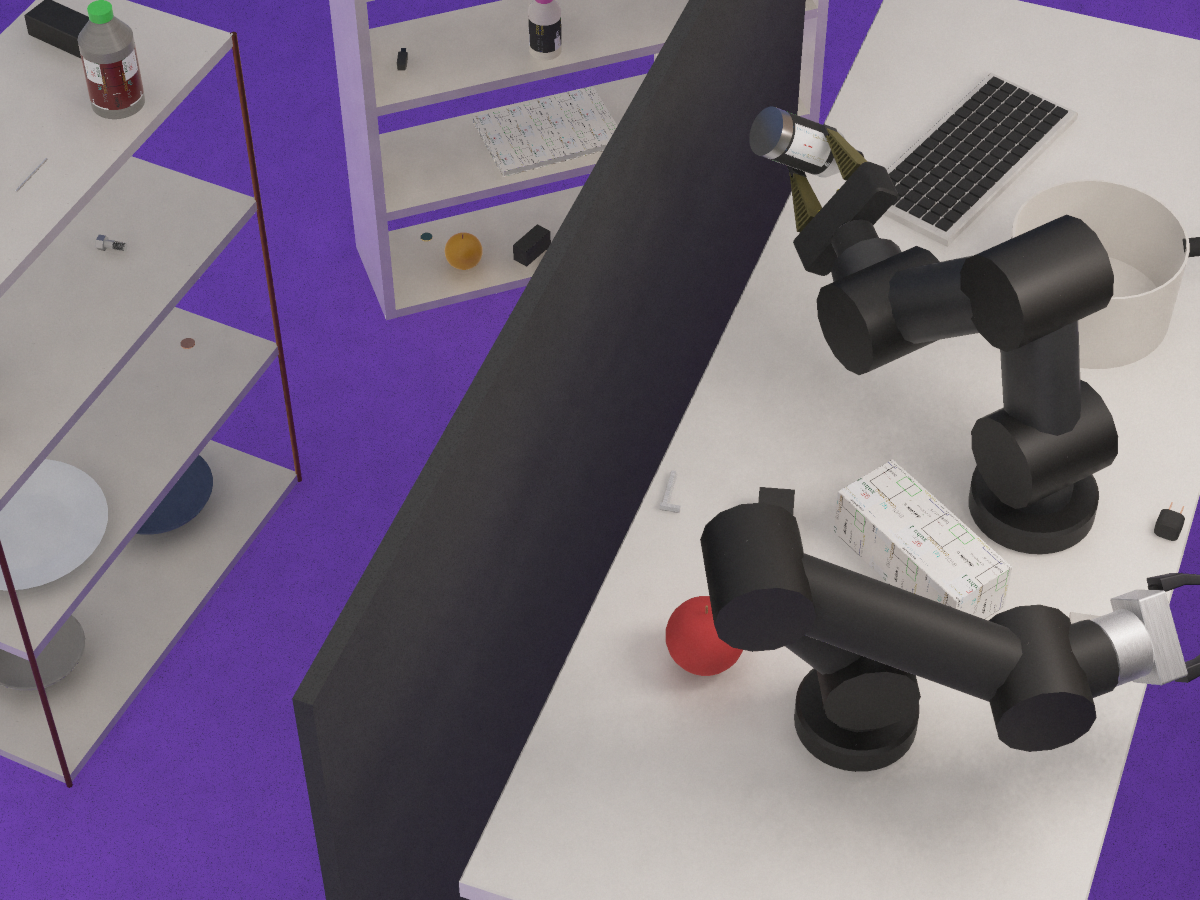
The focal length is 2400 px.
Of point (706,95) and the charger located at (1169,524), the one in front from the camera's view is the charger located at (1169,524).
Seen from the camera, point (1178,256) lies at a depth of 2.8 metres.
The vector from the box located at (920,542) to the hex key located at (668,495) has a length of 0.3 metres.
